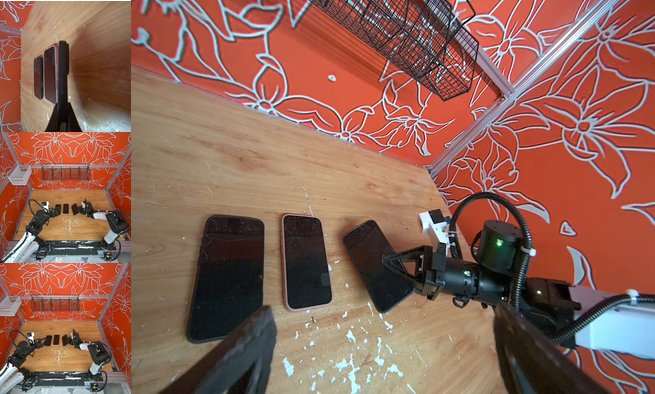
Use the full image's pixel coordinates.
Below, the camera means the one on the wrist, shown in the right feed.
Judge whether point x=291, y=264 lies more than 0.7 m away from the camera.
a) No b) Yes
a
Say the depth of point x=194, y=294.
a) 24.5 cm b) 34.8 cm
a
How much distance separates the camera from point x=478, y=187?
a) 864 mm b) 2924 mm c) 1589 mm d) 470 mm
a
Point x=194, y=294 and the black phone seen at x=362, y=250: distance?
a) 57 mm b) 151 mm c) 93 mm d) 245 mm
d
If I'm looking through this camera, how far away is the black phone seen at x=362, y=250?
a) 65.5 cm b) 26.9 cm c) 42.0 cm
c
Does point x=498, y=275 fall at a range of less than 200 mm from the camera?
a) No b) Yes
a
